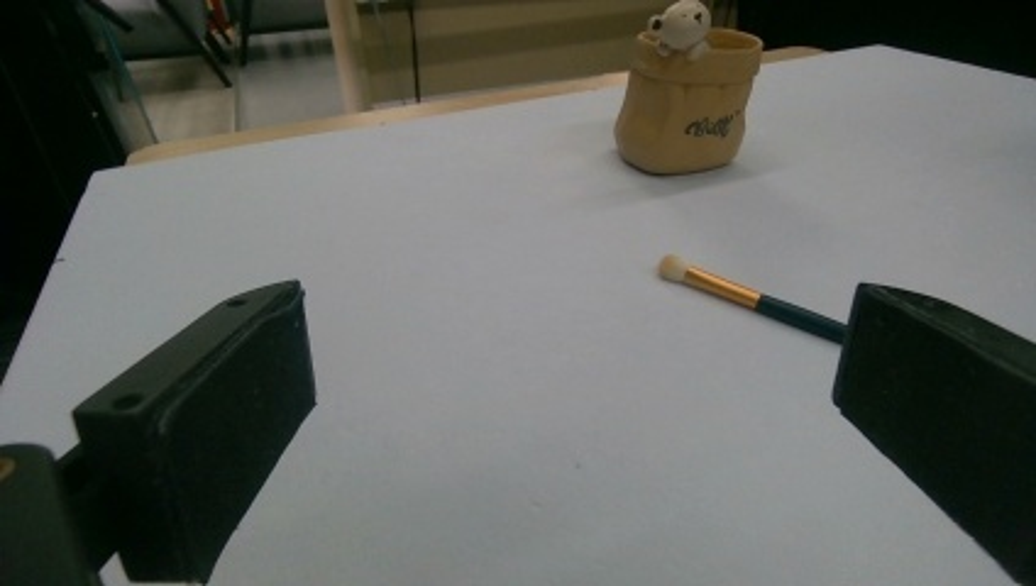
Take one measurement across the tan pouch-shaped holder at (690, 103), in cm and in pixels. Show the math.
True size ≈ 7.5 cm
Opposite edges: (630, 76), (746, 105)
Size in the image = sqrt((746 - 630)^2 + (105 - 76)^2) = 120 px
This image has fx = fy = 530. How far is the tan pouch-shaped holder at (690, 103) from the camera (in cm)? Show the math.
Depth = focal length * true size / size in the image = 530 * 7.5 / 120 = 33.1 cm
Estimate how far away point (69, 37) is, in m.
1.094
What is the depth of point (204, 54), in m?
2.853
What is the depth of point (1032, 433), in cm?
6.2
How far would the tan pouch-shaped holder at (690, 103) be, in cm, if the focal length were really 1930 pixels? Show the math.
Depth = focal length * true size / size in the image = 1930 * 7.5 / 120 = 120.6 cm
